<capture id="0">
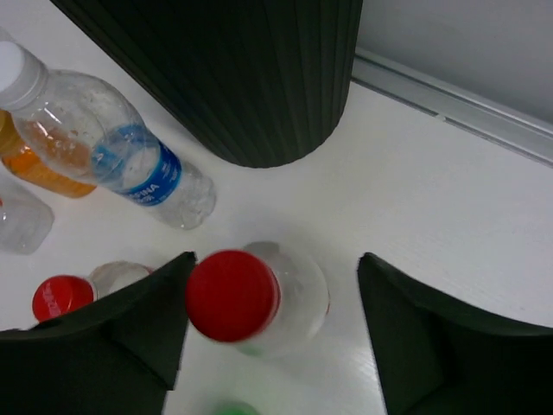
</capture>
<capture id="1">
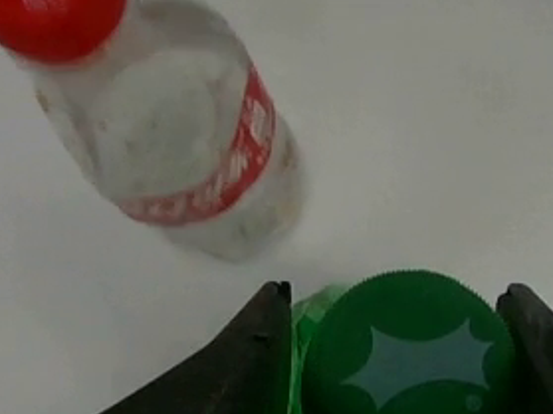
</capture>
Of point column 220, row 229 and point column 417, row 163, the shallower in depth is point column 220, row 229.
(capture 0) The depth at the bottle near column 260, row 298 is 11.2 cm.
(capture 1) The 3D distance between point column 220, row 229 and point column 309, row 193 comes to 5.7 cm.
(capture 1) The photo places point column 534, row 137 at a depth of 29.6 cm.
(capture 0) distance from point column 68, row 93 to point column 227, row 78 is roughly 9.1 cm
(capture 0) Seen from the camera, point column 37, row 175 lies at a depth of 34.1 cm.
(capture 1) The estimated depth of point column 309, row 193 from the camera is 31.0 cm.
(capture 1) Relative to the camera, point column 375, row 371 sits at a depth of 10.6 cm.
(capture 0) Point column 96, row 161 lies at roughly 21.4 cm from the camera.
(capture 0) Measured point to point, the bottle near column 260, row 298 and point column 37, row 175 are 33.9 cm apart.
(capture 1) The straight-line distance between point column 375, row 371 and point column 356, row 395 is 0.4 cm.
